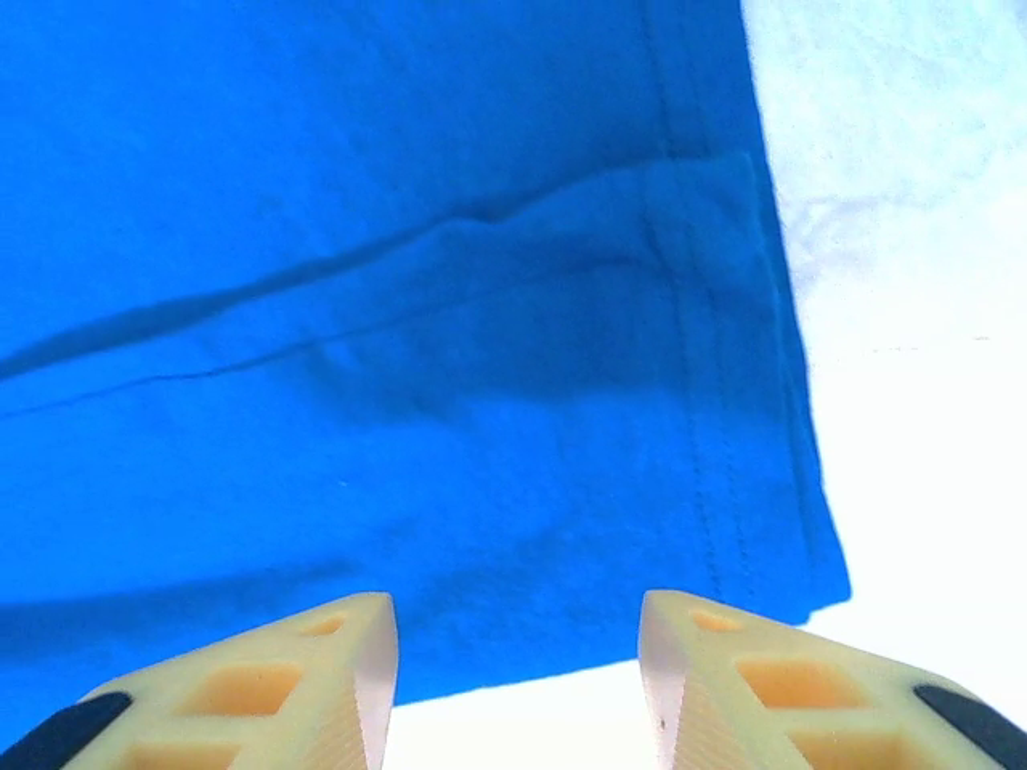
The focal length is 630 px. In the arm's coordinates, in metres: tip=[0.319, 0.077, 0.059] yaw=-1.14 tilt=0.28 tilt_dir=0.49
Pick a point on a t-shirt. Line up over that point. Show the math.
T-shirt: at (401, 241)
Going straight down, the gripper lands at: (518, 508)
Offset right in the picture ≈ -0.023 m
Offset up in the picture ≈ 0.058 m
Picture right, in the arm's axes = (cos(yaw), sin(yaw)) = (cos(-1.14), sin(-1.14)) = (0.418, -0.909)
Picture up, in the arm's axes = (-sin(yaw), cos(yaw)) = (0.909, 0.418)
Move = offset right × picture right + offset up × picture up = -0.023 × (0.418, -0.909) + 0.058 × (0.909, 0.418) = (0.043, 0.045) m
New position = tip + move = (0.319, 0.077) + (0.043, 0.045) = (0.362, 0.122) m
Distance to move = √(0.043² + 0.045²) = 0.062 m
Lined up already (within 0.02 m)? 0.062 ≥ 0.02, so no
